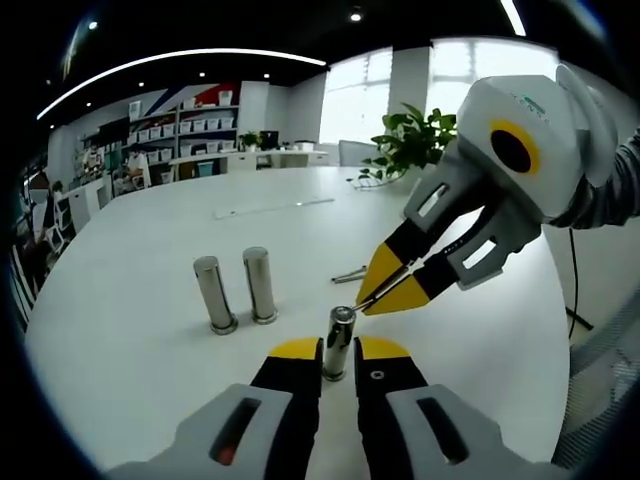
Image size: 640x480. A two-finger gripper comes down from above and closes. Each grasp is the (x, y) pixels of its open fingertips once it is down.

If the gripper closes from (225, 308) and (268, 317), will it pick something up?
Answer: No

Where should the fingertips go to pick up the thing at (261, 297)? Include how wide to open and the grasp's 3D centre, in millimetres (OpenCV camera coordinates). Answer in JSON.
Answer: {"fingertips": [[234, 289], [284, 283]], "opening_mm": 41, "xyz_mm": [-60, 33, 160]}

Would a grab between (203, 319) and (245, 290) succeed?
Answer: No

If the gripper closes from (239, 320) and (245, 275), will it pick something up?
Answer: No

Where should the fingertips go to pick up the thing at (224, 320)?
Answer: [[196, 308], [232, 283]]

